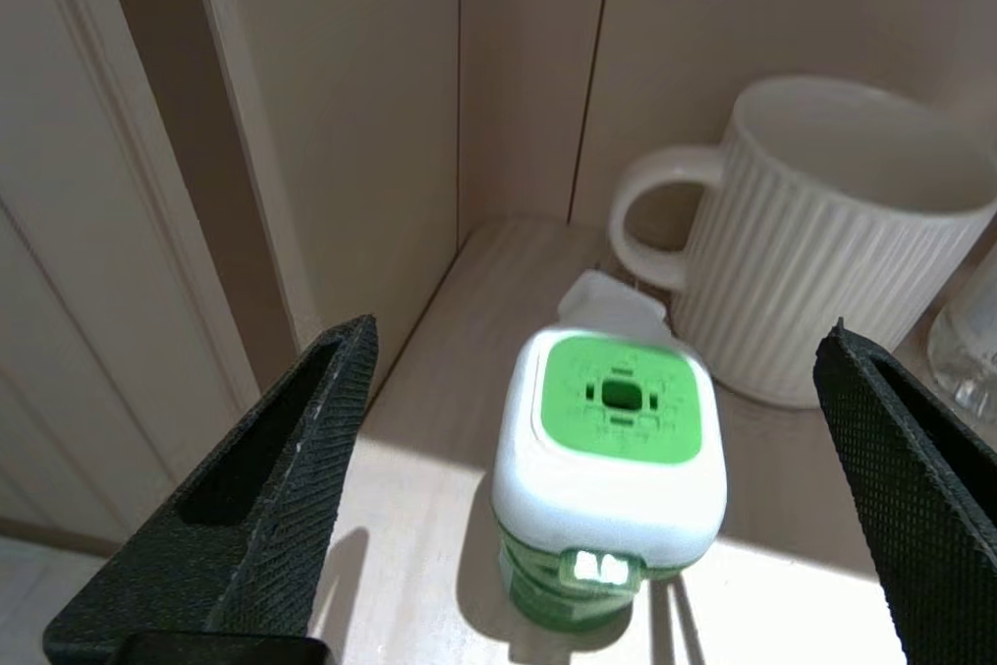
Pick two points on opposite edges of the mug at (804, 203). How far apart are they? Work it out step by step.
Real size ≈ 9.7 cm
Opposite edges: (732, 113), (908, 331)
Size in the image = √((908 - 732)² + (331 - 113)²) = 280 px
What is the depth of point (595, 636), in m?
0.19
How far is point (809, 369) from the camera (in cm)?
23.3
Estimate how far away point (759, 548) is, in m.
0.21
